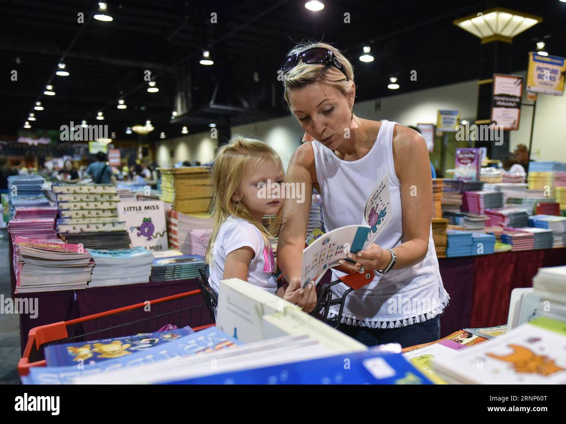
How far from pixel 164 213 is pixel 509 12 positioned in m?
5.55

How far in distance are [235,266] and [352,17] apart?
8256 millimetres

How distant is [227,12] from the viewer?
27.1ft

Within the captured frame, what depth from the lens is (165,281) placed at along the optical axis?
2680mm

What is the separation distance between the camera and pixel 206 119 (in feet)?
39.9

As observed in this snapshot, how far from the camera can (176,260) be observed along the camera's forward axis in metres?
2.80

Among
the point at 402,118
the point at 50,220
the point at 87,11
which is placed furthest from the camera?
the point at 402,118

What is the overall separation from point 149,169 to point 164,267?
14152mm

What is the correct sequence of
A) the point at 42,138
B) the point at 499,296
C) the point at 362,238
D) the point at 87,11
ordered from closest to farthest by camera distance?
the point at 362,238 < the point at 499,296 < the point at 87,11 < the point at 42,138

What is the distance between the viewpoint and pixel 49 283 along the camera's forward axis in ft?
7.78

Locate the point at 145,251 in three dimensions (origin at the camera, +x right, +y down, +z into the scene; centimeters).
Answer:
(-89, 26, 269)

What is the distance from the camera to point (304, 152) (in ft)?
5.21

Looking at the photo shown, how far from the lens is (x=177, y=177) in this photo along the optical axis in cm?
343

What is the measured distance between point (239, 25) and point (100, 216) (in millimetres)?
7478

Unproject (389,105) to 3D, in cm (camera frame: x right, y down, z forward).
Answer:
(323, -323, 1267)

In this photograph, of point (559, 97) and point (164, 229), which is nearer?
point (164, 229)

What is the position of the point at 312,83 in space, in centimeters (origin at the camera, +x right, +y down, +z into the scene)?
(9, -40, 129)

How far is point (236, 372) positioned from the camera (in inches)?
20.9

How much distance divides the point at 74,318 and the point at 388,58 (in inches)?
344

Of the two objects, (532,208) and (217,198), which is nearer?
(217,198)

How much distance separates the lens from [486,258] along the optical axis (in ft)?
11.8

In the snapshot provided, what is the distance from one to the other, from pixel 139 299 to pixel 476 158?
3.57 m

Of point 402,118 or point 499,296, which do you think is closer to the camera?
point 499,296
